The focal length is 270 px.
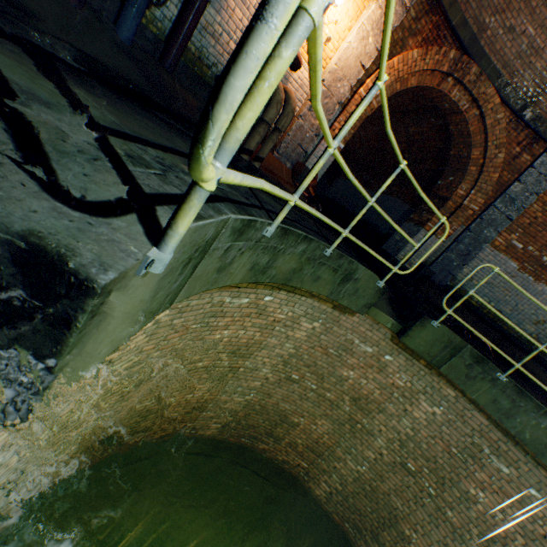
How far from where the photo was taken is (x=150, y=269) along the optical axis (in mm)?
843

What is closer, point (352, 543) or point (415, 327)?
point (415, 327)

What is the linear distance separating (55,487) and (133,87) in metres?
5.32

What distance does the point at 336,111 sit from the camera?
5855 mm

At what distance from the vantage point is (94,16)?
2967mm

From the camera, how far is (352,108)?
237 inches

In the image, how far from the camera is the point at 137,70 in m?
3.28

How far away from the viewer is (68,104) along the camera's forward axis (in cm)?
126

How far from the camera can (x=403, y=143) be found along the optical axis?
11086mm

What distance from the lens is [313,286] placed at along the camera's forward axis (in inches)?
151

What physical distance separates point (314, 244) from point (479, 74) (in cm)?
664

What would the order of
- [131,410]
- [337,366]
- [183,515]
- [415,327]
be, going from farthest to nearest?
1. [183,515]
2. [337,366]
3. [415,327]
4. [131,410]

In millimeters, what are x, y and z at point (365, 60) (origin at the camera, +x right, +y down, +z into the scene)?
(1835, -4258, 5461)

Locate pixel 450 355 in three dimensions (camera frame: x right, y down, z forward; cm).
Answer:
(321, 148, 495)

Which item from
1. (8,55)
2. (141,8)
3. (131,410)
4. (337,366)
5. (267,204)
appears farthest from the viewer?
(337,366)

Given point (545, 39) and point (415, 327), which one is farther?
point (545, 39)

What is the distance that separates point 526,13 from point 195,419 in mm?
11054

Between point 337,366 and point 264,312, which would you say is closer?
point 264,312

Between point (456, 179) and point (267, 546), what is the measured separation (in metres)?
10.9

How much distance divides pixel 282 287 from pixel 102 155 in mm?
3208

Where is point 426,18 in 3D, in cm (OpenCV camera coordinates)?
(313, -520, 558)

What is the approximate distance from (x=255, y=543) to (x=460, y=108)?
12.3 meters

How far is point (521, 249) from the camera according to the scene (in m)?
7.23
